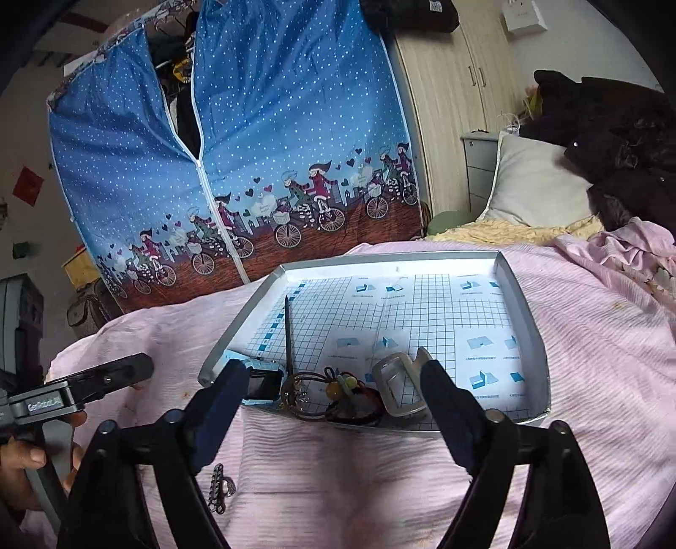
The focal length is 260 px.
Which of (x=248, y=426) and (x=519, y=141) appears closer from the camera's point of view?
(x=248, y=426)

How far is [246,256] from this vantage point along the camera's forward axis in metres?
0.954

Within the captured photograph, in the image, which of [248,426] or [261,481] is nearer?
[261,481]

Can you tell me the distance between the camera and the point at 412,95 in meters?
0.764

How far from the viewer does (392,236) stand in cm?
103.9

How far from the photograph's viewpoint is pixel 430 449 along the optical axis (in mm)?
168

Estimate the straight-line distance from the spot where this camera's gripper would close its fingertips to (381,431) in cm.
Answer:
8.8

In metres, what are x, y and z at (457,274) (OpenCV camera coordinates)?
(0.172, -0.028, 0.334)

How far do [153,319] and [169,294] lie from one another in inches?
24.64

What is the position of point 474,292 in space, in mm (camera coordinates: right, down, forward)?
(178, -3, 296)

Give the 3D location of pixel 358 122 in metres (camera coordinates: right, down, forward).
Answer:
(0.086, -0.594, 0.751)

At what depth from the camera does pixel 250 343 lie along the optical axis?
13.04 inches

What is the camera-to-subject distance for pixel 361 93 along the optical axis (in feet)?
2.274

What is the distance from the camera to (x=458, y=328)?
0.259 m

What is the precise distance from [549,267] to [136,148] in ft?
4.050

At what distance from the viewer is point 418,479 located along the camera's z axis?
5.89 inches

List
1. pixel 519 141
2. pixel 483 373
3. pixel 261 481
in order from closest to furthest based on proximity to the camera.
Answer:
pixel 261 481 → pixel 483 373 → pixel 519 141

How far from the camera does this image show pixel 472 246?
350 mm

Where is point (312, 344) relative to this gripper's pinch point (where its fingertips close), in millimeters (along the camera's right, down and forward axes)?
(-26, 22, 170)

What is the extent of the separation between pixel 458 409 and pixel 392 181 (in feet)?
3.227

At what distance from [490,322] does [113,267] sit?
1.345 m

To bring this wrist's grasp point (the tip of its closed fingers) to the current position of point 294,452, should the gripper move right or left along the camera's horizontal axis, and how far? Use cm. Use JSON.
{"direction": "left", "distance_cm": 3.6}

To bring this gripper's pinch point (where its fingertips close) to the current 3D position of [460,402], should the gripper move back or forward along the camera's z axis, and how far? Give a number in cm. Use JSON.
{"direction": "back", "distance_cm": 5.4}

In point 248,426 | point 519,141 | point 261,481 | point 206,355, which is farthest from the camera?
point 519,141

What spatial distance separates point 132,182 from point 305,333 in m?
0.970

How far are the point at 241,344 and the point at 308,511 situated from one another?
229mm

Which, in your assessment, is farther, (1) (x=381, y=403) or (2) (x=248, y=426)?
(2) (x=248, y=426)
